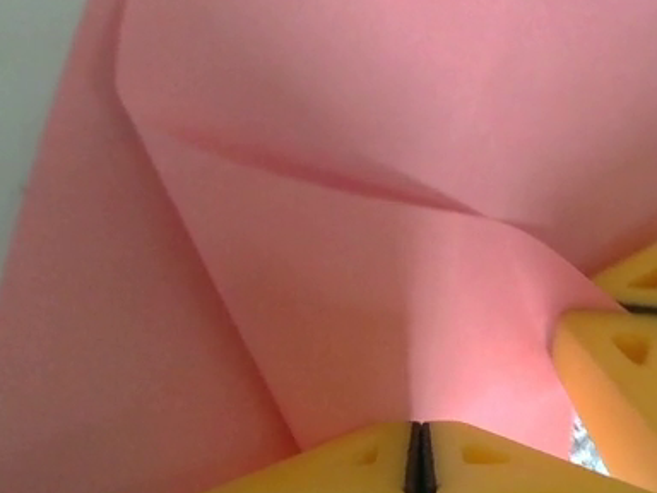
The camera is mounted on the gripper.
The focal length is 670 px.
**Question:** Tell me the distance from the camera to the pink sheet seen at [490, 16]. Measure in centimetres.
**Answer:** 8.2cm

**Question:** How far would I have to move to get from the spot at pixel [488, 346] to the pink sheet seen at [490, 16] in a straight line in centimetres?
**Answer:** 4.9cm

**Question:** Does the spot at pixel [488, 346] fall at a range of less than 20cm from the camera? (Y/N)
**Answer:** Y

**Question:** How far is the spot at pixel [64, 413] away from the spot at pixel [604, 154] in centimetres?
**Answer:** 8.2cm

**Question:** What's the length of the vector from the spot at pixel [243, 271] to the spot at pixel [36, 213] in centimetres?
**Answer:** 2.3cm

